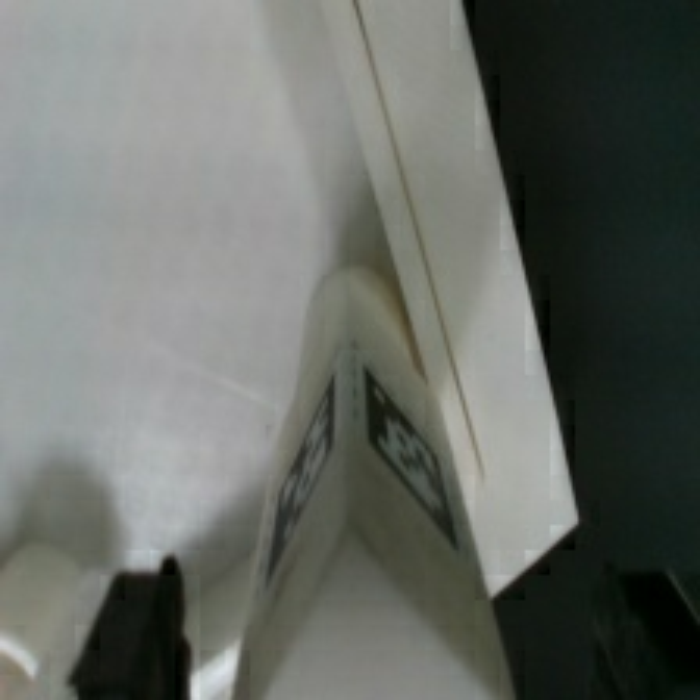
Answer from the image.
From where this photo was taken, how far away is the spot at pixel (545, 132)?

142 millimeters from the camera.

From where this photo was taken, how far away is the spot at pixel (285, 648)?

That's 64 millimeters.

How much distance separates the camera from the spot at pixel (76, 445)?

Somewhere near 154 millimeters.

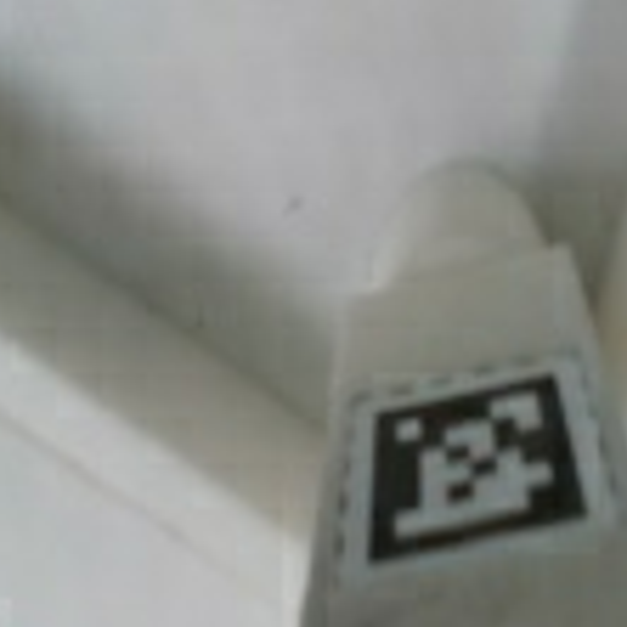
From where this photo was taken, how far away is the spot at pixel (240, 618)?

133 millimeters from the camera.

From where this photo was taken, how far away is the spot at pixel (87, 290)?

That's 147 millimeters.

How much distance separates the camera from the spot at pixel (443, 251)?

Somewhere near 124 millimeters.

